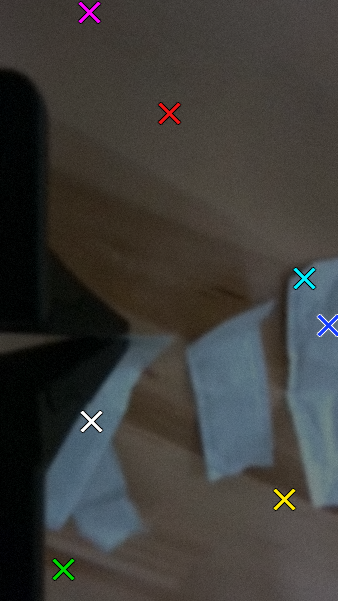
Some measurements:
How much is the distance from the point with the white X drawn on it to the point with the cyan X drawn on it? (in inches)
3.7 inches
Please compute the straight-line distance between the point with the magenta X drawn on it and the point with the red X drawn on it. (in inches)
1.2 inches
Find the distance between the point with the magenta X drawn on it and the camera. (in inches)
3.2 inches
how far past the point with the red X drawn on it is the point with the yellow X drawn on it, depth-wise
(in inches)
2.1 inches
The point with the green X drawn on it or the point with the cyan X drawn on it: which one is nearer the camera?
the point with the cyan X drawn on it
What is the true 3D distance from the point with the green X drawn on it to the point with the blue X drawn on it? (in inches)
7.0 inches
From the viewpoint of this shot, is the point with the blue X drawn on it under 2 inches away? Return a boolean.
false
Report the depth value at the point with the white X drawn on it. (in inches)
4.9 inches
